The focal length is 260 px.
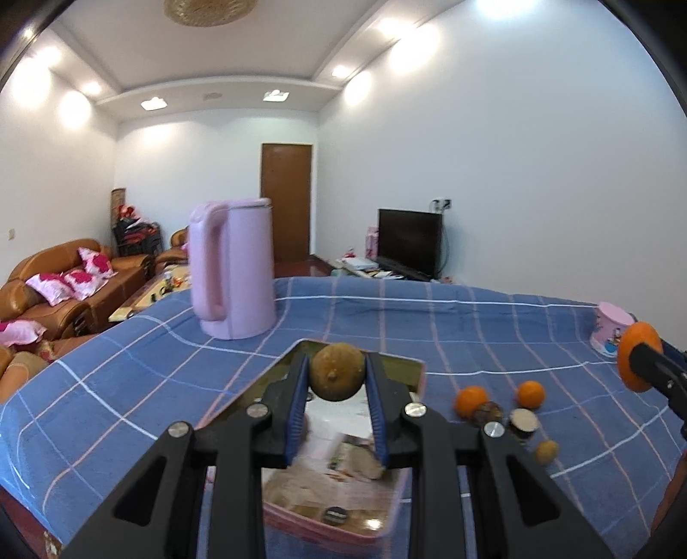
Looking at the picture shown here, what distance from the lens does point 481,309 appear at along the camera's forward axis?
0.44m

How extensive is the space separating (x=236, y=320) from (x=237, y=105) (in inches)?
177.05

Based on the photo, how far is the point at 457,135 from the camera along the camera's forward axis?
1.41 m

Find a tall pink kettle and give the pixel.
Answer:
(234, 267)

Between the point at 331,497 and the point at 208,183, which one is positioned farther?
the point at 208,183

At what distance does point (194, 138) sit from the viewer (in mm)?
3232

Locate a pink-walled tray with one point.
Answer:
(301, 525)

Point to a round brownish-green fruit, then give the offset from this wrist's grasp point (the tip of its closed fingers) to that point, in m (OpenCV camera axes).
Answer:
(337, 381), offset (0.001, 0.001, -0.025)

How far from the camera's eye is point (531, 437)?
187 mm

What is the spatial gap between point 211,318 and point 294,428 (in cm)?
30.2

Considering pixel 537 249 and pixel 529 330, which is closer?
pixel 529 330

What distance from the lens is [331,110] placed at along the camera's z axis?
3322 mm

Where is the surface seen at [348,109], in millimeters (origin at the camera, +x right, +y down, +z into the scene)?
(165, -2428, 2830)

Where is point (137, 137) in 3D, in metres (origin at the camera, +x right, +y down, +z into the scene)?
(-3.257, -2.559, 2.789)

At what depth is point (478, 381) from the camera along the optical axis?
0.968ft

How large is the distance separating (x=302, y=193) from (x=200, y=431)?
456.0 cm

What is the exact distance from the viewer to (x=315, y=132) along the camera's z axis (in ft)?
13.06

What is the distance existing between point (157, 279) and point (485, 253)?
2.47m

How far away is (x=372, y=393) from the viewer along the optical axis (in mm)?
94

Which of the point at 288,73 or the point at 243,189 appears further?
the point at 243,189
